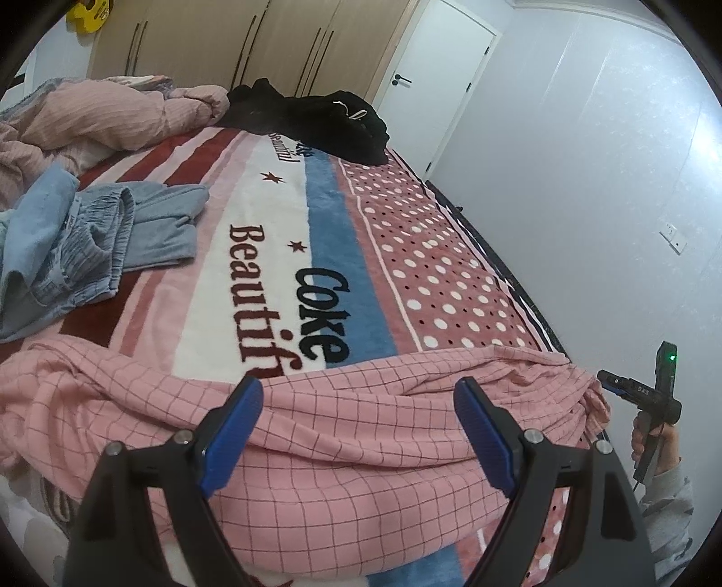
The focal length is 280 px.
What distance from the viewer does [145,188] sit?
1.000 feet

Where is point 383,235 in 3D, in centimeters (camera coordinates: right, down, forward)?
(4.0, -11.7, 46.0)

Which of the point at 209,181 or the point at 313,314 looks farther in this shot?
the point at 209,181

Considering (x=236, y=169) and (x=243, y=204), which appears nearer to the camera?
(x=243, y=204)

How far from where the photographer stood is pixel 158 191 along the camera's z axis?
0.30 metres

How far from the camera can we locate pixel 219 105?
0.65m

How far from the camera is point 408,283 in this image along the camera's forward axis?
1.269 ft

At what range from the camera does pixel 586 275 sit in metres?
1.18

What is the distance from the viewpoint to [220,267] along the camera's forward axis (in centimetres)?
29.3

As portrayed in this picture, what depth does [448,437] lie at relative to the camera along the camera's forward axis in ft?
0.71

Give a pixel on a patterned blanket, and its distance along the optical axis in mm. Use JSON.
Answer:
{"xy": [280, 252], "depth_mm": 348}

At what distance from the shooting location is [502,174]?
1.73 m

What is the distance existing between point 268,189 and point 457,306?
382mm

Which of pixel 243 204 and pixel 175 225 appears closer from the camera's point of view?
pixel 175 225

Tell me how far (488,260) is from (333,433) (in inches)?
21.24

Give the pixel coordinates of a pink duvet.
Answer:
(90, 121)

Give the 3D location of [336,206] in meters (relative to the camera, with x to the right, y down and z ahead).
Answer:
(-0.043, -0.180, 0.487)

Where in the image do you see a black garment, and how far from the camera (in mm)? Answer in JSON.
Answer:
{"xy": [315, 121], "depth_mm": 691}

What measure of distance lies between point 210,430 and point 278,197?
1.477 feet

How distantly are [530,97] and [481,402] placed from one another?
2.39 m
